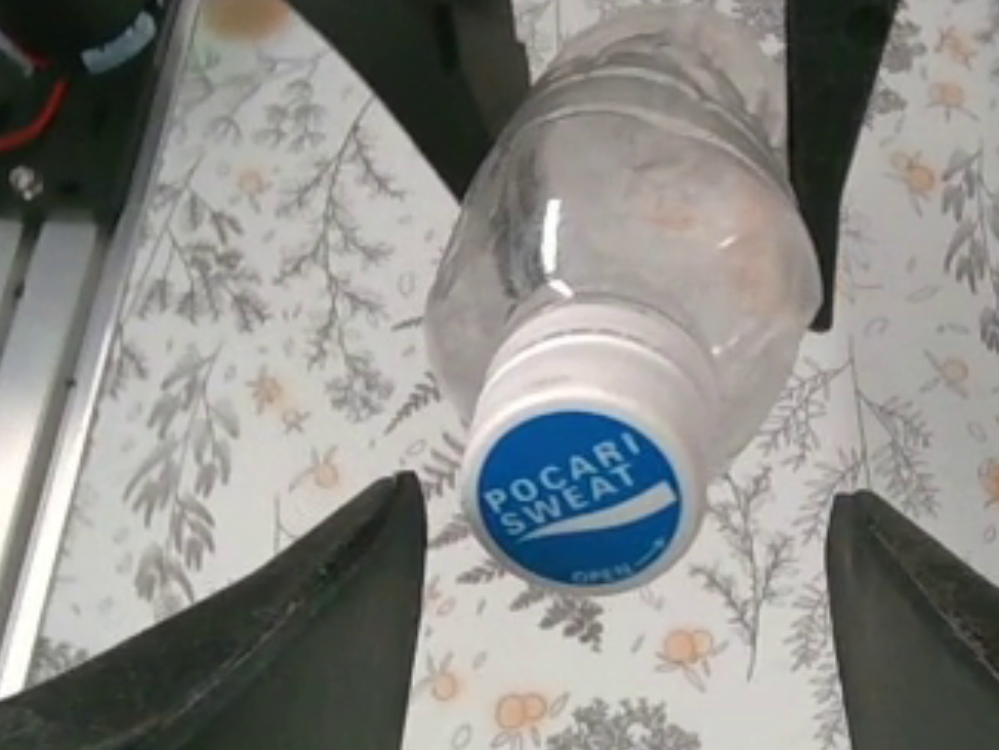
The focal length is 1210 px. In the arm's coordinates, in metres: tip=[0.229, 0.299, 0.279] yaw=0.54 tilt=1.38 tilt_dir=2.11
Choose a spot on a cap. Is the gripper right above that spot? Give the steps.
Cap: pixel (594, 410)
Spot straight below the gripper: (625, 516)
Error right in the image ~ -0.004 m
Error up in the image ~ 0.006 m
Image right, in the arm's axes = (cos(yaw), sin(yaw)) = (cos(0.54), sin(0.54)) = (0.858, 0.514)
Image up, in the arm's axes = (-sin(yaw), cos(yaw)) = (-0.514, 0.858)
Move = error right * image right + error up * image up = -0.004 * (0.858, 0.514) + 0.006 * (-0.514, 0.858) = (-0.007, 0.003) m
New position = tip + move = (0.229, 0.299) + (-0.007, 0.003) = (0.222, 0.302) m
Length of the move = sqrt((-0.007)**2 + 0.003**2) = 0.008 m
Lined up (within 0.02 m)? 0.008 < 0.02, so yes
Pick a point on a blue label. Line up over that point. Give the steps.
Blue label: pixel (576, 487)
Spot straight below the gripper: (625, 516)
Error right in the image ~ -0.006 m
Error up in the image ~ 0.000 m
Image right, in the arm's axes = (cos(yaw), sin(yaw)) = (cos(0.54), sin(0.54)) = (0.858, 0.514)
Image up, in the arm's axes = (-sin(yaw), cos(yaw)) = (-0.514, 0.858)
Move = error right * image right + error up * image up = -0.006 * (0.858, 0.514) + 0.000 * (-0.514, 0.858) = (-0.005, -0.003) m
New position = tip + move = (0.229, 0.299) + (-0.005, -0.003) = (0.224, 0.296) m
Length of the move = sqrt((-0.005)**2 + (-0.003)**2) = 0.006 m
Lined up to begin with (within 0.02 m)? 0.006 < 0.02, so yes
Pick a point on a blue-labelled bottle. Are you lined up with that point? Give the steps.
Blue-labelled bottle: pixel (622, 302)
Spot straight below the gripper: (625, 516)
Error right in the image ~ -0.001 m
Error up in the image ~ 0.026 m
Image right, in the arm's axes = (cos(yaw), sin(yaw)) = (cos(0.54), sin(0.54)) = (0.858, 0.514)
Image up, in the arm's axes = (-sin(yaw), cos(yaw)) = (-0.514, 0.858)
Move = error right * image right + error up * image up = -0.001 * (0.858, 0.514) + 0.026 * (-0.514, 0.858) = (-0.014, 0.022) m
New position = tip + move = (0.229, 0.299) + (-0.014, 0.022) = (0.215, 0.321) m
Length of the move = sqrt((-0.014)**2 + 0.022**2) = 0.026 m
Lined up (within 0.02 m)? 0.026 >= 0.02, so no
